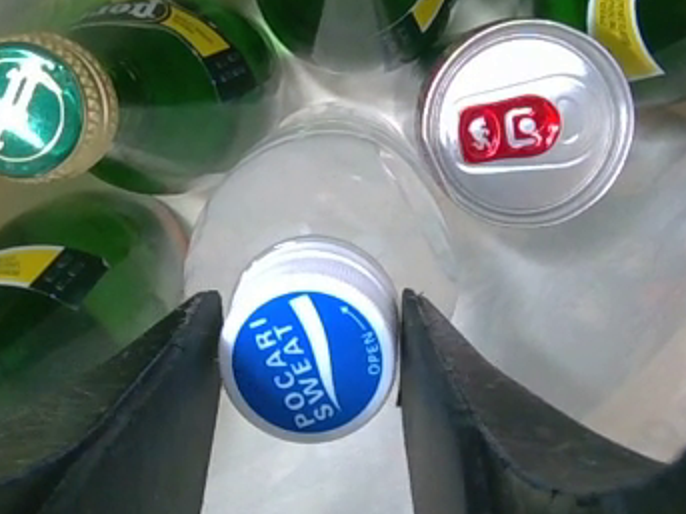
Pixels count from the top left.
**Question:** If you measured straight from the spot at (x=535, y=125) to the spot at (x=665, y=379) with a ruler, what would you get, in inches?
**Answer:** That's roughly 2.6 in.

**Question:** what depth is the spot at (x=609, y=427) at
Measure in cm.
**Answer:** The camera is 17.0 cm from the spot at (x=609, y=427).

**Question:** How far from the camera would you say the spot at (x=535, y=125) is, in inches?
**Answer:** About 7.5 in.

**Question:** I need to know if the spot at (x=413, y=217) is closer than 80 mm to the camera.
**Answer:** No.

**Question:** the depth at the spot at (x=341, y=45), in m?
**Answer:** 0.223 m.

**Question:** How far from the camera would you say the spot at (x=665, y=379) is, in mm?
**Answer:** The spot at (x=665, y=379) sits about 169 mm away.

